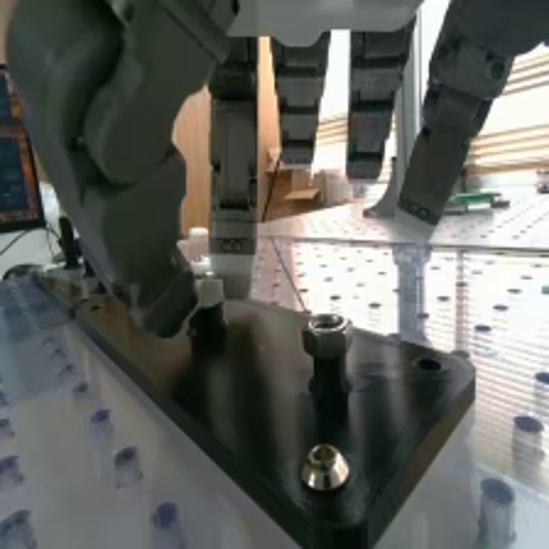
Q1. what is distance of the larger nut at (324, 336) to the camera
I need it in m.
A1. 0.089

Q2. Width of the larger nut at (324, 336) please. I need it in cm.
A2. 1.3

